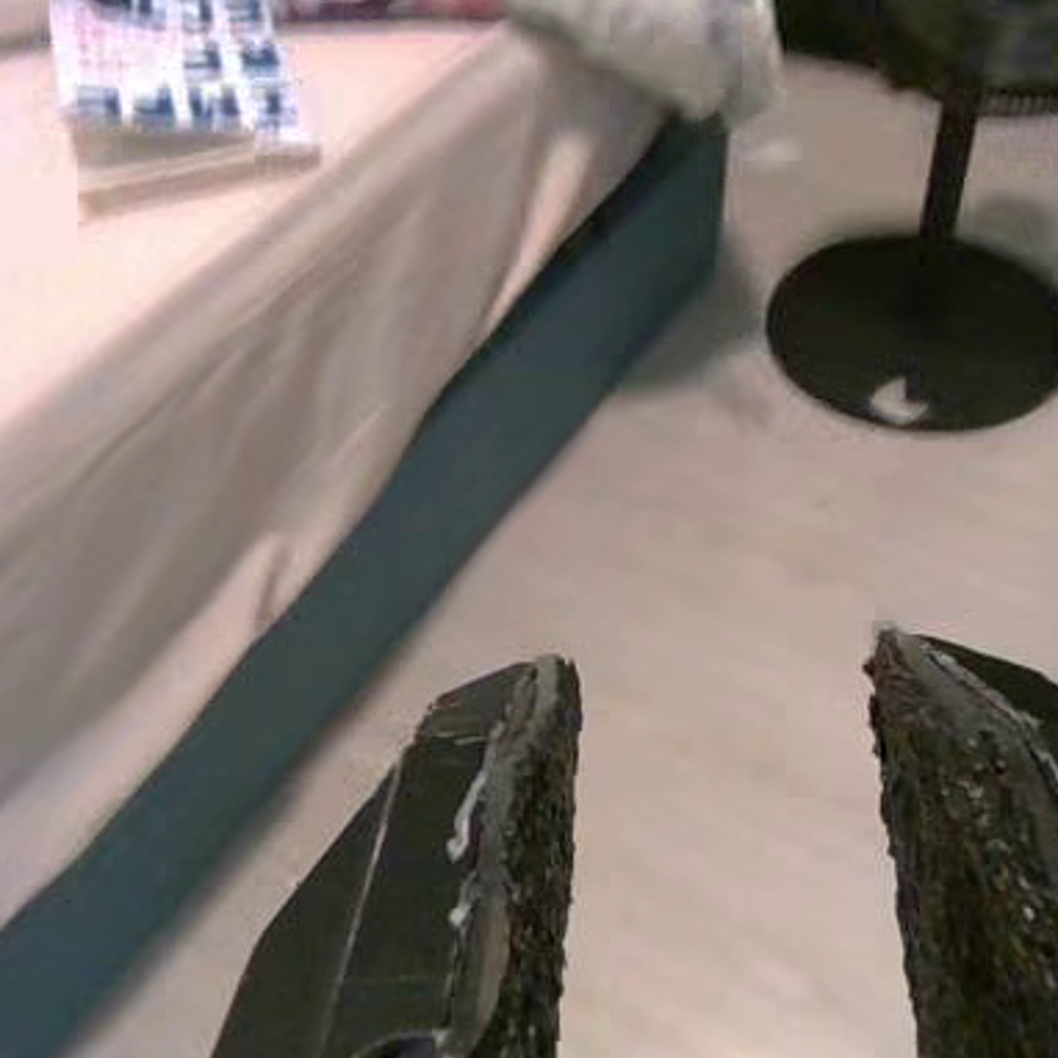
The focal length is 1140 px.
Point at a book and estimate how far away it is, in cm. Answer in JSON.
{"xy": [175, 84], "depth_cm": 70.1}
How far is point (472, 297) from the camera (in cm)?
82.9
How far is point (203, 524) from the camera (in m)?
0.683
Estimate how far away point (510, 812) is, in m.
0.076
